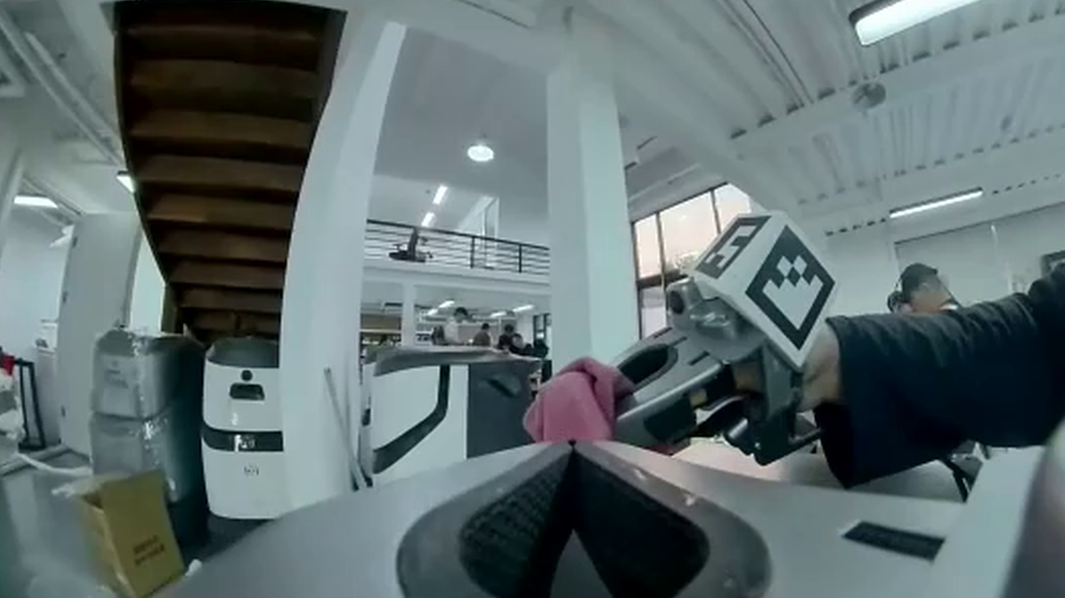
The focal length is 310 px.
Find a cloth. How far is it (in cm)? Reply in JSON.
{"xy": [577, 399], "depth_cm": 16.5}
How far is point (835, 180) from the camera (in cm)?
266.4
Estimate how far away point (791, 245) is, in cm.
16.0
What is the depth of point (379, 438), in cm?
105.3
